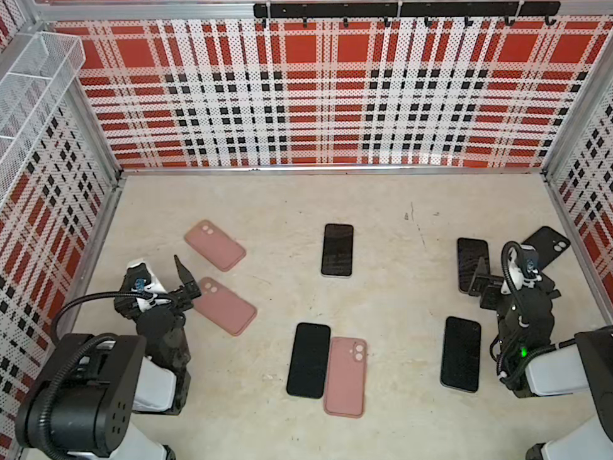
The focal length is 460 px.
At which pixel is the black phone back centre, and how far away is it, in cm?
(337, 243), 107.7 cm
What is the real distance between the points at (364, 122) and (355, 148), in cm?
9.3
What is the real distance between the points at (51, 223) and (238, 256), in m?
0.41
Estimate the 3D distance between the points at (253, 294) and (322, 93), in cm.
49.9
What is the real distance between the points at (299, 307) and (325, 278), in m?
0.09
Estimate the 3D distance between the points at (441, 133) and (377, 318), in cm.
54.1
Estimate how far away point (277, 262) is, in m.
1.06
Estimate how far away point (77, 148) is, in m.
1.12
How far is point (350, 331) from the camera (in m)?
0.95
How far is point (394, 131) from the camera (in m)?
1.21
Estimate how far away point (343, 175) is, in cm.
124.6
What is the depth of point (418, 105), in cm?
114.2
